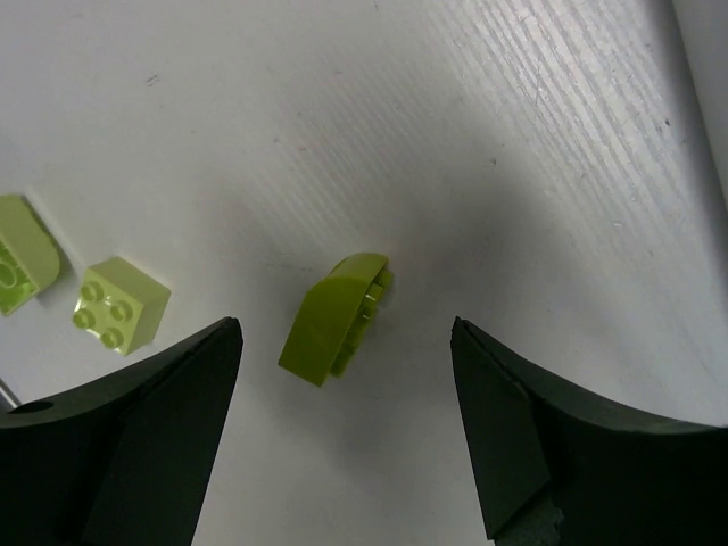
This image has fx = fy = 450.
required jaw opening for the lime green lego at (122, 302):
3.8 centimeters
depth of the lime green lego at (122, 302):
19.2 centimeters
